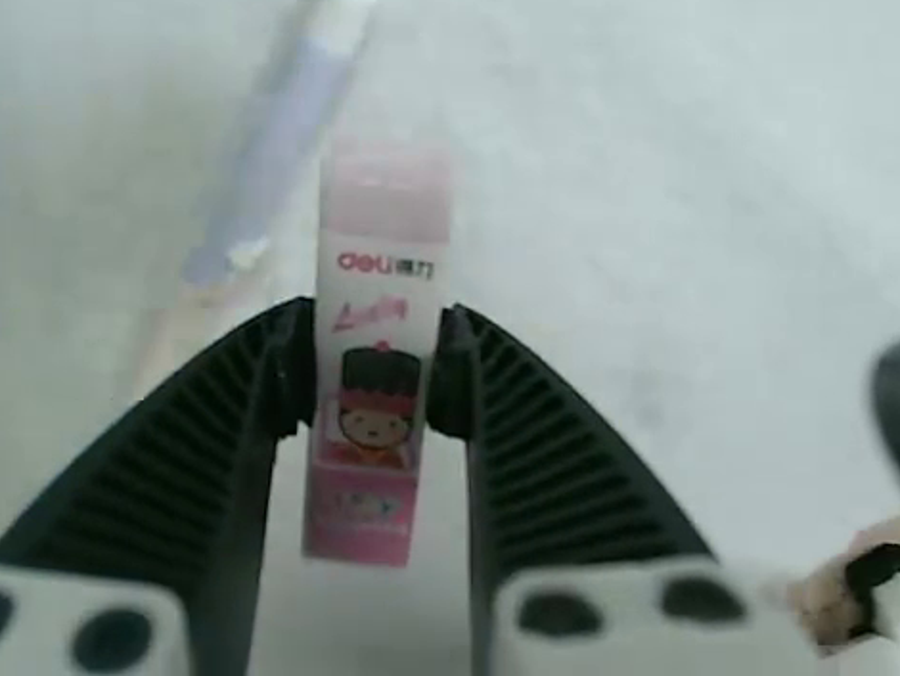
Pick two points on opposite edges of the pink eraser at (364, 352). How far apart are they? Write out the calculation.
Physical size ≈ 1.7 cm
Edge pixels: (316, 350), (431, 357)
Size in the image = sqrt((431 - 316)^2 + (357 - 350)^2) = 115 px
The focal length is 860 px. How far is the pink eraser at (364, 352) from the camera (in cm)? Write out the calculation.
Depth = focal length * physical size / size in the image = 860 * 1.7 / 115 = 12.7 cm
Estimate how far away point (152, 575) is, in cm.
8.2
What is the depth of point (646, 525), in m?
0.090
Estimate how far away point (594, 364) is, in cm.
23.0
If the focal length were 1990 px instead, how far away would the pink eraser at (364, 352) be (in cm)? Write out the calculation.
Depth = focal length * physical size / size in the image = 1990 * 1.7 / 115 = 29.4 cm
